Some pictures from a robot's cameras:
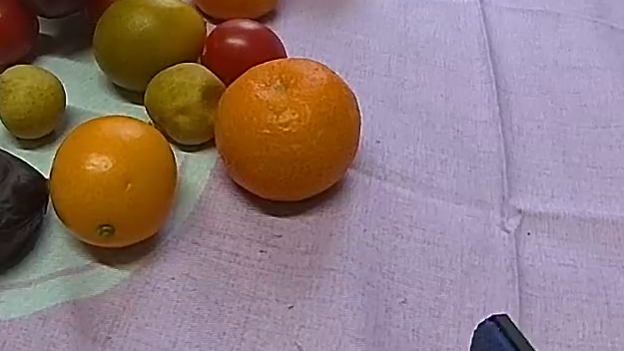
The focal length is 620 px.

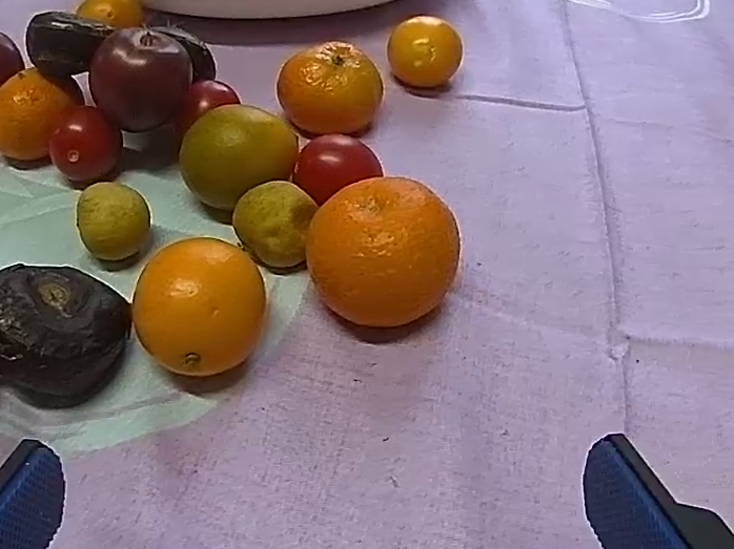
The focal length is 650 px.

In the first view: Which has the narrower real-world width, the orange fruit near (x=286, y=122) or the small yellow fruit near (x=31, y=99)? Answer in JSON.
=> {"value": "small yellow fruit"}
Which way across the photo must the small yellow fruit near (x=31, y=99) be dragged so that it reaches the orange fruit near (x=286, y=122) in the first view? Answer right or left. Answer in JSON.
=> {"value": "right"}
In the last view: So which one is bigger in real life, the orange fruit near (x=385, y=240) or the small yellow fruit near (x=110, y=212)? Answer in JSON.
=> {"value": "orange fruit"}
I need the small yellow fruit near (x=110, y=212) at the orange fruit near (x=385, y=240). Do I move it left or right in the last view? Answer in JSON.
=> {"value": "right"}
